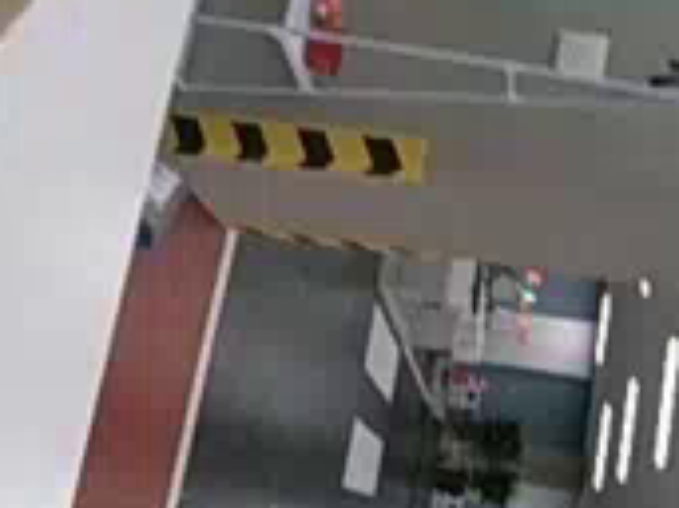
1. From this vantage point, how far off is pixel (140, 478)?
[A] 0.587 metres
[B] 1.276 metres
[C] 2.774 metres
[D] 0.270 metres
[C] 2.774 metres
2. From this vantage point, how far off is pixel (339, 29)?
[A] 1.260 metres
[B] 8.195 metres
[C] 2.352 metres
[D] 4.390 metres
[C] 2.352 metres
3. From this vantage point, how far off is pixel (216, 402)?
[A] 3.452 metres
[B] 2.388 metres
[A] 3.452 metres
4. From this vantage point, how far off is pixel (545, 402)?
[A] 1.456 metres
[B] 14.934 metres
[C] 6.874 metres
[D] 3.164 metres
[B] 14.934 metres
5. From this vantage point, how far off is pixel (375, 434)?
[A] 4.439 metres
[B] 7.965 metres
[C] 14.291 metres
[B] 7.965 metres
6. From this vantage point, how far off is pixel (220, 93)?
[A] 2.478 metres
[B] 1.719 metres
[A] 2.478 metres
